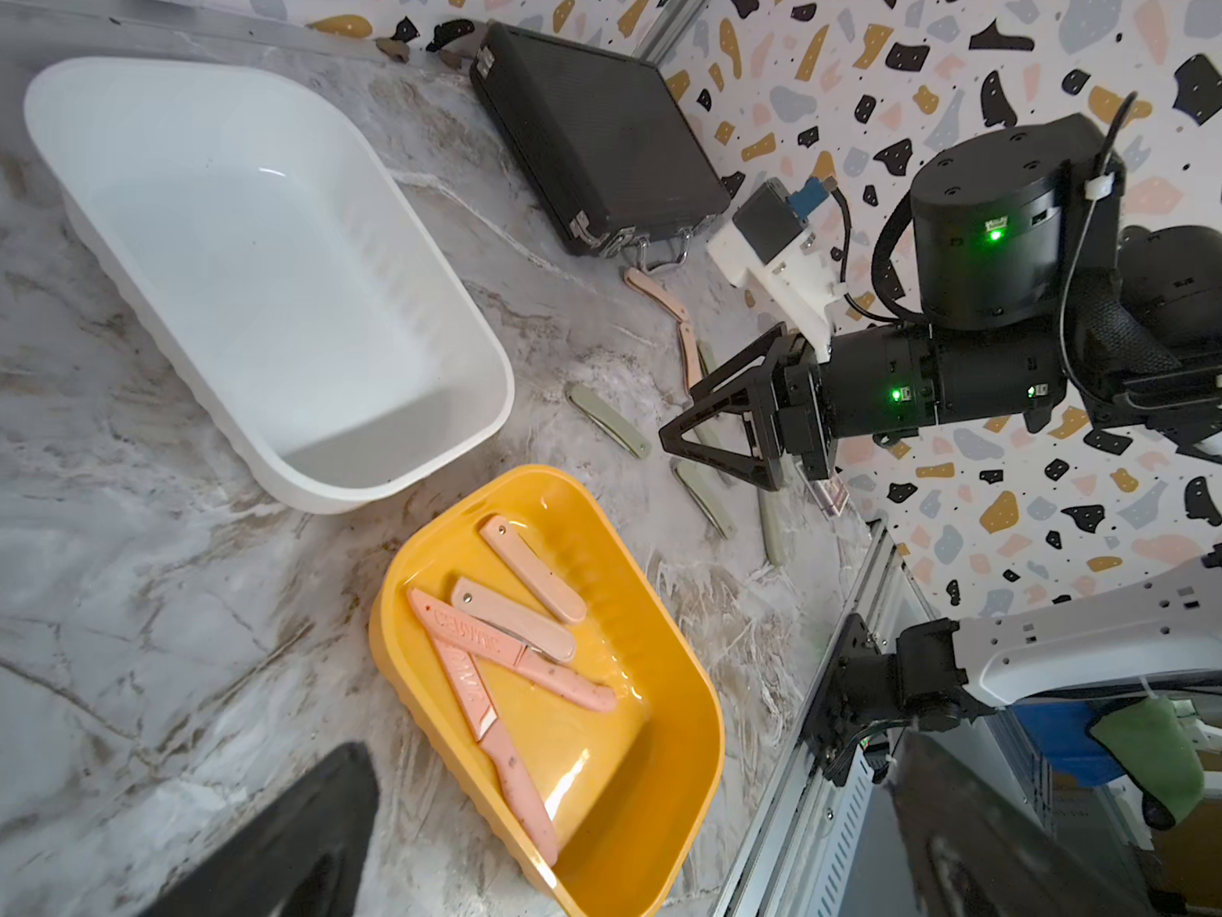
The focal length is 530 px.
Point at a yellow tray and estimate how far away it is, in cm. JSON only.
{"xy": [625, 771], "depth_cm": 37.7}
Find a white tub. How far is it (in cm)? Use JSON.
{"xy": [239, 209], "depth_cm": 33.4}
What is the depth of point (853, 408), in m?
0.29
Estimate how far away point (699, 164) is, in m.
0.67
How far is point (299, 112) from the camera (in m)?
0.33
